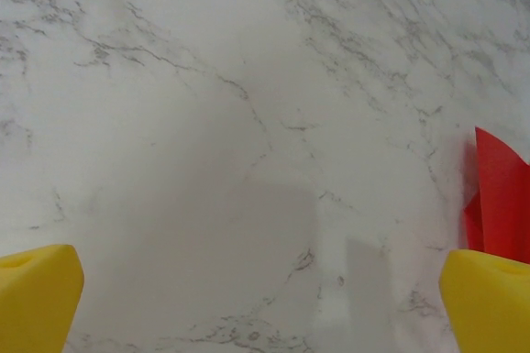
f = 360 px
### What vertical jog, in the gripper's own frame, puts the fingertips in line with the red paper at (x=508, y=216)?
3.6 inches down

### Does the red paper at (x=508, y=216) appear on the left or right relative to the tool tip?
right

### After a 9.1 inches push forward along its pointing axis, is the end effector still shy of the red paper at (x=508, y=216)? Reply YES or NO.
NO

